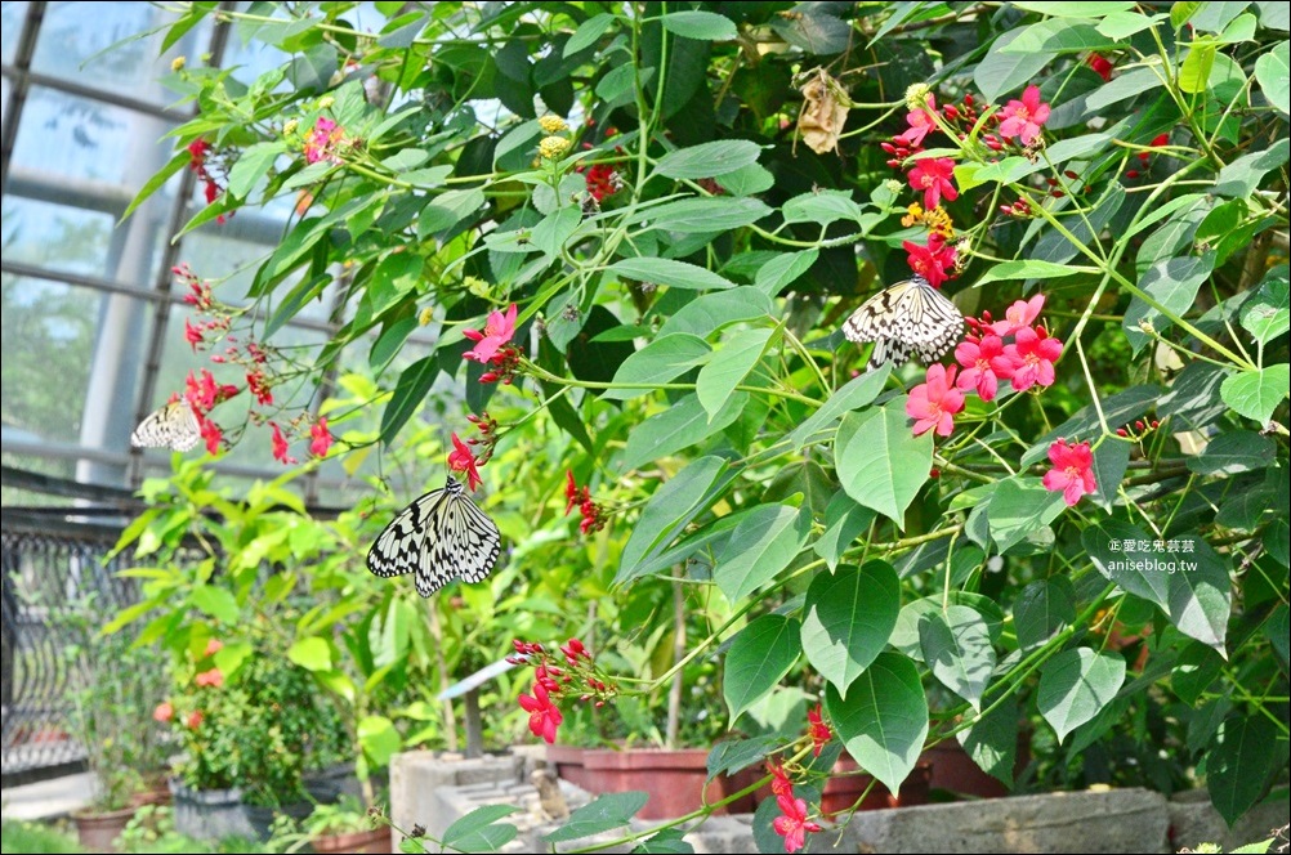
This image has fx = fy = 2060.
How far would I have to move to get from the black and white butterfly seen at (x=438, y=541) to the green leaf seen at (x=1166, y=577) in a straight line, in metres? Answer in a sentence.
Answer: Taking depth into account, the black and white butterfly seen at (x=438, y=541) and the green leaf seen at (x=1166, y=577) are 0.472 m apart.
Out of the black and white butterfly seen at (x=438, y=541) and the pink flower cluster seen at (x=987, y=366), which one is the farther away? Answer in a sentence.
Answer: Of the two, the black and white butterfly seen at (x=438, y=541) and the pink flower cluster seen at (x=987, y=366), the farther is the black and white butterfly.
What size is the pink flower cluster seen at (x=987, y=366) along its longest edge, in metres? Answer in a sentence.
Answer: At its longest, the pink flower cluster seen at (x=987, y=366) measures roughly 0.077 m.
